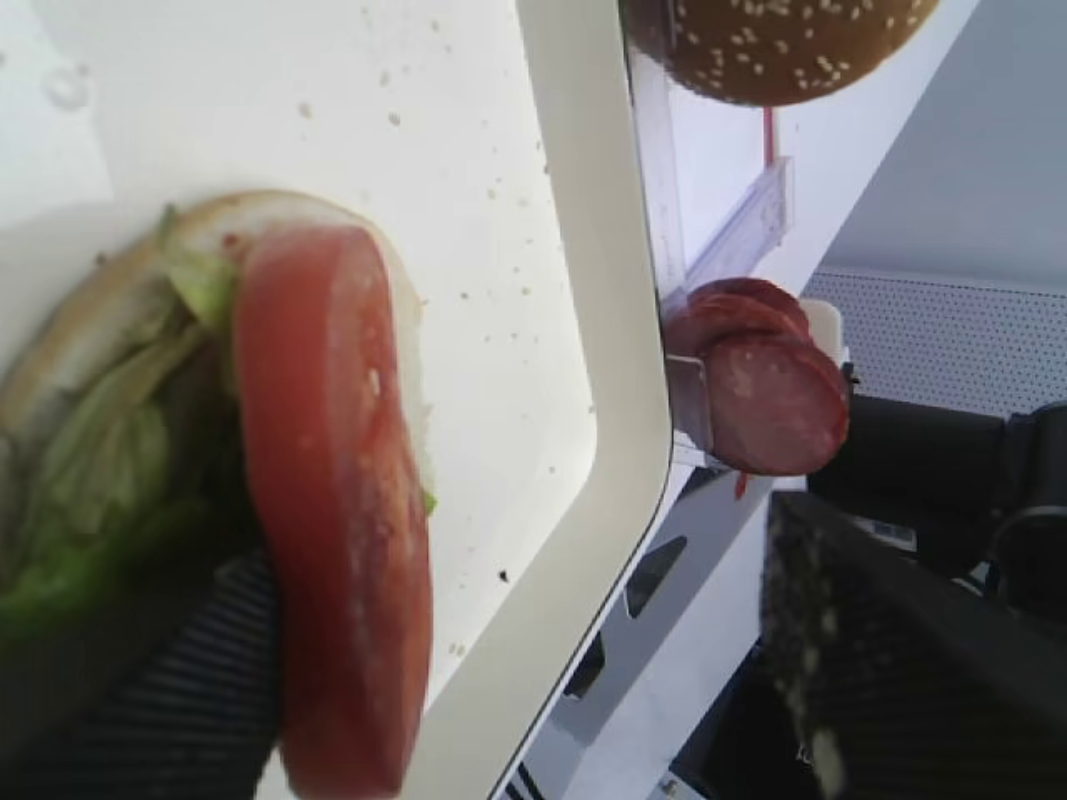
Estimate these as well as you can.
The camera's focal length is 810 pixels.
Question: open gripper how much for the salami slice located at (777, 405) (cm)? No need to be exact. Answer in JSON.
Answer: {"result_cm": 4}

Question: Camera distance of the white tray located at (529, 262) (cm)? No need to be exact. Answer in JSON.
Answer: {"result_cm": 23}

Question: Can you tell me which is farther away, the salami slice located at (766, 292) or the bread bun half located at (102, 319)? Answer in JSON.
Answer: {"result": "salami slice"}

